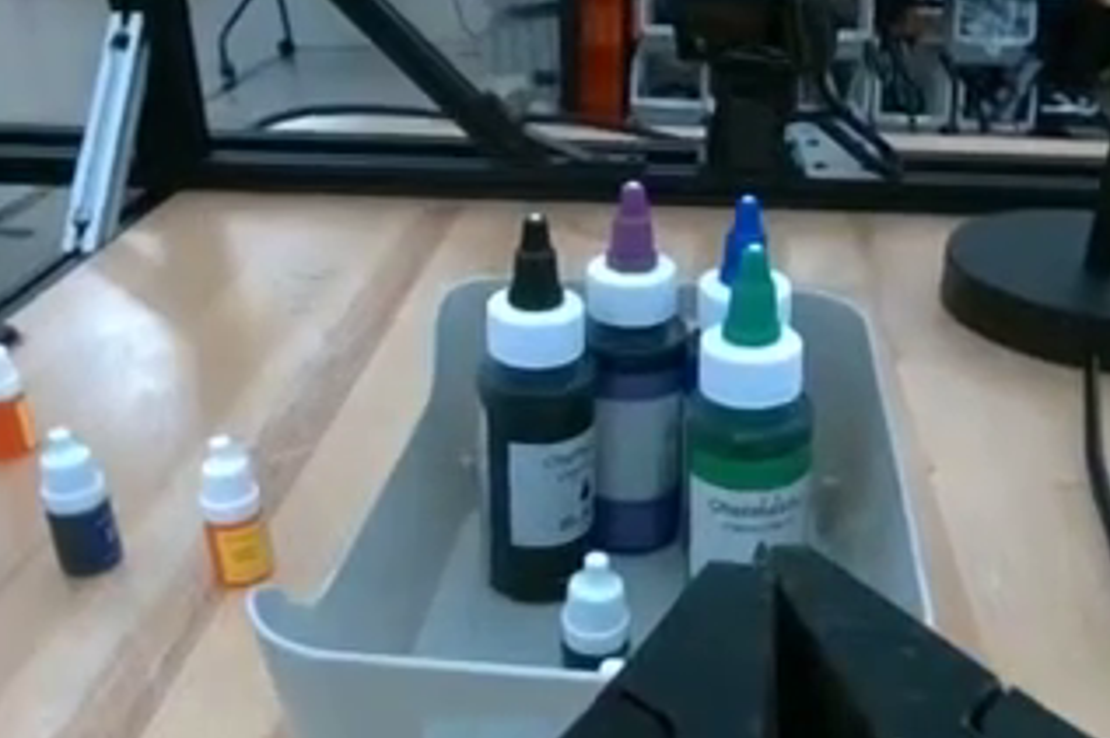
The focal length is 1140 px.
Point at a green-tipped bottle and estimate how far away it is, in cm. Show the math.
Location: (747, 442)
Opposite edges: (691, 409), (810, 409)
Span in the image = 810 - 691 = 119 px
Physical span ≈ 3.1 cm
Depth = focal length · physical span / span in the image = 1140 · 3.1 / 119 = 29.7 cm
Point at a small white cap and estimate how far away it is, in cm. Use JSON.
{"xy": [593, 617], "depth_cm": 29.4}
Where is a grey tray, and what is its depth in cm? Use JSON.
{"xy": [428, 697], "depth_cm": 21.4}
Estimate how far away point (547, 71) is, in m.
2.60
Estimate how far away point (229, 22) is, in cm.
359.5
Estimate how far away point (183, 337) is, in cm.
52.4
